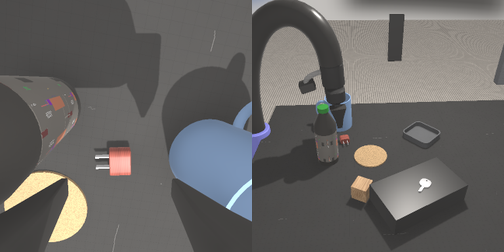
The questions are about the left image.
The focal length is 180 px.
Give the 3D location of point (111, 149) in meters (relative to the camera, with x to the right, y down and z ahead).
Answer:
(-0.016, 0.026, 0.201)

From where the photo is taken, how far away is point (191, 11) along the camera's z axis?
18.3 cm

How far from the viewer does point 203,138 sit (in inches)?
6.75

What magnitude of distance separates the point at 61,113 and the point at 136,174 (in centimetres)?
13.1

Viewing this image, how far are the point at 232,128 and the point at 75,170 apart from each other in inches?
6.83

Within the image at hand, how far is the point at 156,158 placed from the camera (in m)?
0.221

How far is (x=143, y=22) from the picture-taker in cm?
18.3

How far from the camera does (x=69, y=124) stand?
6.15 inches

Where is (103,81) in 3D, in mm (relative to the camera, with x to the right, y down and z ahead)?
(-24, -47, 195)

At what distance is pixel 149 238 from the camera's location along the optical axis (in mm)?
249

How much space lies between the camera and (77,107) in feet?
0.592

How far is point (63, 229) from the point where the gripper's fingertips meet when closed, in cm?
15.5

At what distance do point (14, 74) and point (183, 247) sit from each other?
0.304m

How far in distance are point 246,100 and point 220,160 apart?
4.43 inches

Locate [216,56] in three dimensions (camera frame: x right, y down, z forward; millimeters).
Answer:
(95, -73, 195)

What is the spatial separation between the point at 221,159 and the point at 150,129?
0.089 m

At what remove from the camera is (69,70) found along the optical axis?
19.1 cm

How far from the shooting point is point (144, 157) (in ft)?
0.721

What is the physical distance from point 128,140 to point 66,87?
0.293ft
